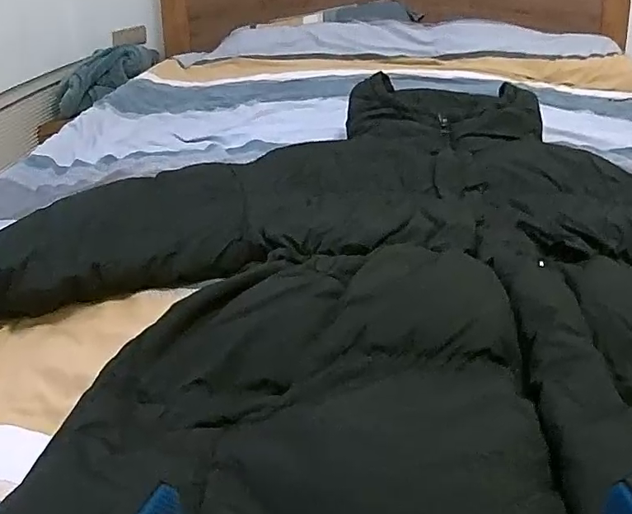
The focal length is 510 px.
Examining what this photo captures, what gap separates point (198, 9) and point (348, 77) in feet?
3.12

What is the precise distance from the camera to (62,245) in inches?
18.61

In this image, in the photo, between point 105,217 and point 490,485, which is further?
point 105,217

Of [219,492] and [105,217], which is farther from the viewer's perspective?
[105,217]

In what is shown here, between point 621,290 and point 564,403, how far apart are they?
0.14 metres

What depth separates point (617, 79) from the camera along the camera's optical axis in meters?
1.39

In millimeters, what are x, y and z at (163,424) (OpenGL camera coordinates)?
(-91, -93, -274)

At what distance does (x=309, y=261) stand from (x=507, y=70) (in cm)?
136.3

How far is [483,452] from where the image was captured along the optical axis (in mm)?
199

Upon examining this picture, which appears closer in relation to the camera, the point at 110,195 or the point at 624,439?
the point at 624,439

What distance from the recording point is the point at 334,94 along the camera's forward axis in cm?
117.1

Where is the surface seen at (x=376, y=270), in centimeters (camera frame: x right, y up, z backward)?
(4.1, -0.9, -34.4)

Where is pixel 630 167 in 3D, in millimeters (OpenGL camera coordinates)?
(511, 166, -717)

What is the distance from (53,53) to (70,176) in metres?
1.48

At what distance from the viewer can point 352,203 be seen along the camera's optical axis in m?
0.48

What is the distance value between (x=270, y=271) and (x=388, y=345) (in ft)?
0.46

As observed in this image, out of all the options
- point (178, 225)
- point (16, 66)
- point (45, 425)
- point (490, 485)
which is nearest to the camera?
point (490, 485)

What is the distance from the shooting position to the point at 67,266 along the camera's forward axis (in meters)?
0.45

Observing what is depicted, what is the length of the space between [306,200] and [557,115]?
751 mm

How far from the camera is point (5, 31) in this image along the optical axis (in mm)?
1540

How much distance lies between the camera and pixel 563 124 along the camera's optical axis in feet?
3.06

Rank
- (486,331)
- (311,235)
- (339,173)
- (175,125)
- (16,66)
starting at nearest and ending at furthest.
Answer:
(486,331)
(311,235)
(339,173)
(175,125)
(16,66)

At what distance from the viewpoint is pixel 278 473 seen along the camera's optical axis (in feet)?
0.71
